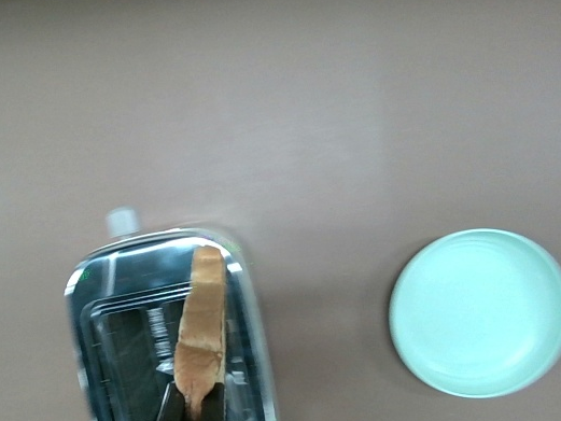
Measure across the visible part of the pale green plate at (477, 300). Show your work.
Physical span ≈ 19.7 cm
Edge pixels: (475, 229), (475, 396)
Span in the image = 396 - 229 = 167 px
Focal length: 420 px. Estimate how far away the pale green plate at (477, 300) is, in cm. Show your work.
Depth = focal length × physical span / span in the image = 420 × 19.7 / 167 = 49.5 cm
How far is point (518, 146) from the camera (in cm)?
47.8
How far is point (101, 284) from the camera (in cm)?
33.7
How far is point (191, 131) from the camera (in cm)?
50.4
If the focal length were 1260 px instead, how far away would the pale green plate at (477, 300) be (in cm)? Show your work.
Depth = focal length × physical span / span in the image = 1260 × 19.7 / 167 = 148.6 cm
